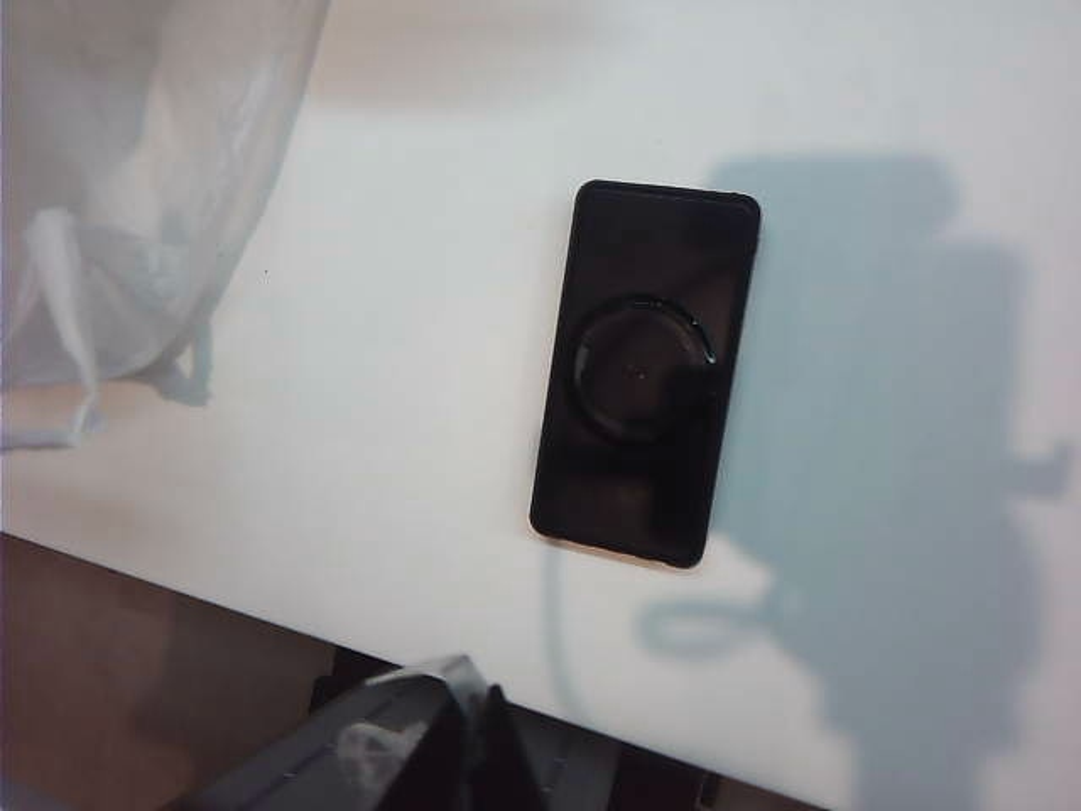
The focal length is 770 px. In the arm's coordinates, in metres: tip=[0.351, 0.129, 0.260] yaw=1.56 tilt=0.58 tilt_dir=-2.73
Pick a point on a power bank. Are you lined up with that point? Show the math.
Power bank: pixel (646, 374)
Going straight down, the gripper lands at: (671, 491)
Error right in the image ≈ -0.010 m
Error up in the image ≈ 0.045 m
Image right, in the arm's axes = (cos(yaw), sin(yaw)) = (cos(1.56), sin(1.56)) = (0.011, 1.000)
Image up, in the arm's axes = (-sin(yaw), cos(yaw)) = (-1.000, 0.011)
Move = error right × image right + error up × image up = -0.010 × (0.011, 1.000) + 0.045 × (-1.000, 0.011) = (-0.045, -0.010) m
Goal = tip + move = (0.351, 0.129) + (-0.045, -0.010) = (0.306, 0.119) m
Length of the move = √((-0.045)² + (-0.010)²) = 0.046 m
Lined up (within 0.02 m)? 0.046 ≥ 0.02, so no
